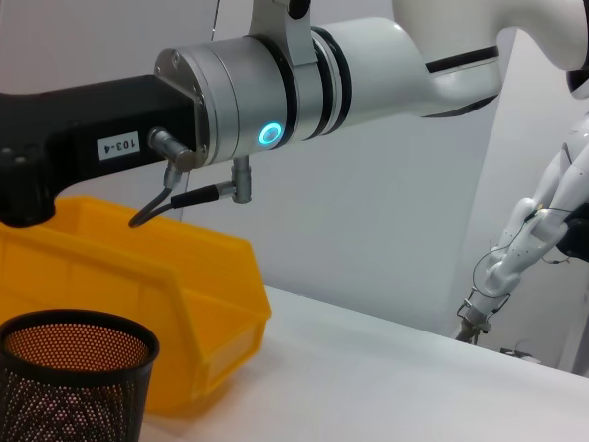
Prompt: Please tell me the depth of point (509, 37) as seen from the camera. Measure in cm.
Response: It's roughly 78.6 cm from the lens.

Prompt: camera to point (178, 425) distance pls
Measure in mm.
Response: 459 mm from the camera.

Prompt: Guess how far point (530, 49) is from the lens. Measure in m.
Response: 2.325 m, roughly.

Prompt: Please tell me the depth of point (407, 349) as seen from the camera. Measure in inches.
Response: 28.2 in or so.

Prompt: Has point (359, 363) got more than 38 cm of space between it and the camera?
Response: yes

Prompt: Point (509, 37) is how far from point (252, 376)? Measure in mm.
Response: It comes to 542 mm.

